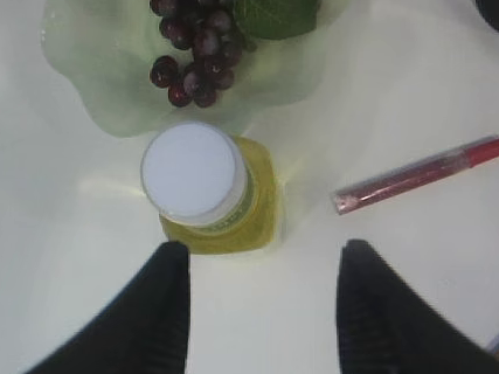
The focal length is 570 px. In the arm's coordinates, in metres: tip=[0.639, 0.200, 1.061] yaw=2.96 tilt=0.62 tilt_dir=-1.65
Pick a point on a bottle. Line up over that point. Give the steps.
Bottle: pixel (210, 186)
Going straight down, the gripper lands at: (285, 278)
Error right in the picture ≈ -0.026 m
Error up in the picture ≈ 0.034 m
Picture right, in the arm's axes = (cos(yaw), sin(yaw)) = (cos(2.96), sin(2.96)) = (-0.984, 0.181)
Picture up, in the arm's axes = (-sin(yaw), cos(yaw)) = (-0.181, -0.984)
Move = error right × picture right + error up × picture up = -0.026 × (-0.984, 0.181) + 0.034 × (-0.181, -0.984) = (0.019, -0.038) m
New position = tip + move = (0.639, 0.200) + (0.019, -0.038) = (0.658, 0.162) m
Length of the move = √(0.019² + (-0.038)²) = 0.042 m
Lined up before moving (within 0.02 m)? 0.042 ≥ 0.02, so no
